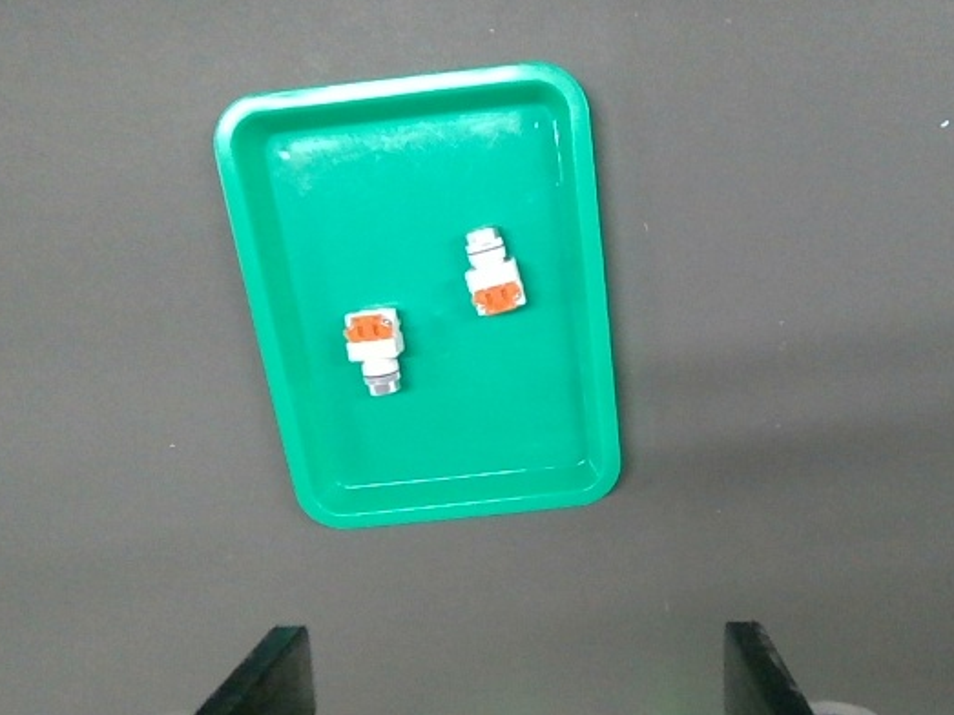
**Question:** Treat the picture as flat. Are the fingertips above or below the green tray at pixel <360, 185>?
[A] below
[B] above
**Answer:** [A] below

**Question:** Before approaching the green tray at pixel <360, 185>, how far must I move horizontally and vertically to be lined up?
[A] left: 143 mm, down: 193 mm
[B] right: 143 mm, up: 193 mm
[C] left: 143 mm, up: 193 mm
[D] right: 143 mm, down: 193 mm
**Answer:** [C] left: 143 mm, up: 193 mm

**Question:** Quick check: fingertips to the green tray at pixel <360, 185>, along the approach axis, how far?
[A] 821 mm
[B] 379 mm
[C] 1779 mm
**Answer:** [B] 379 mm

